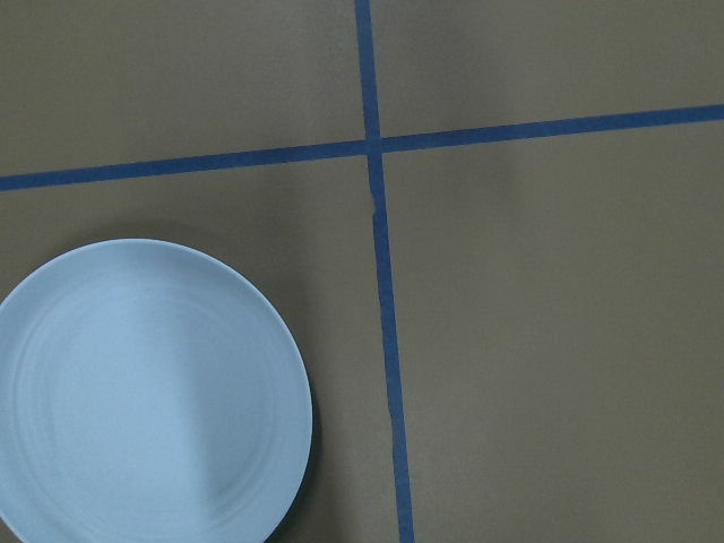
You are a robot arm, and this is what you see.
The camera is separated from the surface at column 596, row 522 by 35.3 cm.
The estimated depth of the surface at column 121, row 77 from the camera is 35.8 cm.
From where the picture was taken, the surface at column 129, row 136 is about 36.0 cm away.
